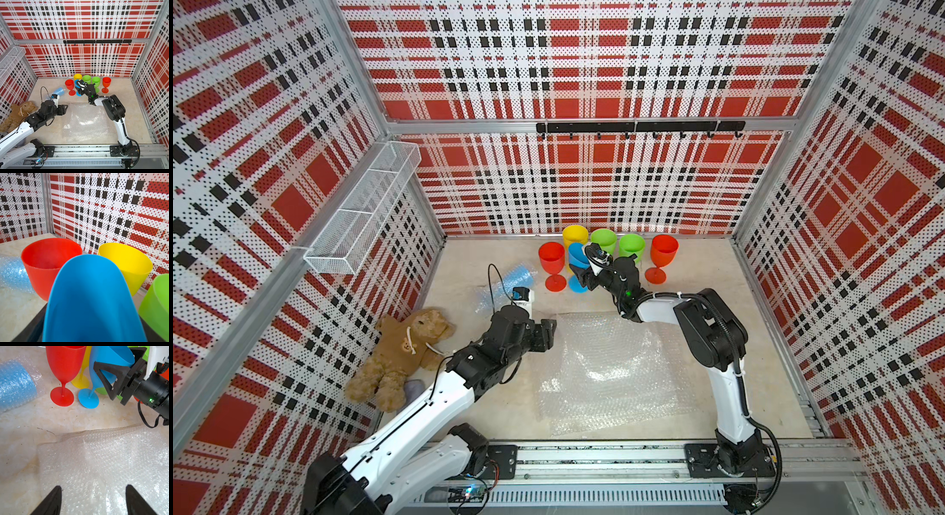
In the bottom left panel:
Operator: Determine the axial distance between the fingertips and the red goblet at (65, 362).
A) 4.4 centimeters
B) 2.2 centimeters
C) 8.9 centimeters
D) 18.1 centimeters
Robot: D
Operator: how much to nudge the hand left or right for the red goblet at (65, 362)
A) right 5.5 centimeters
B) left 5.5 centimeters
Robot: B
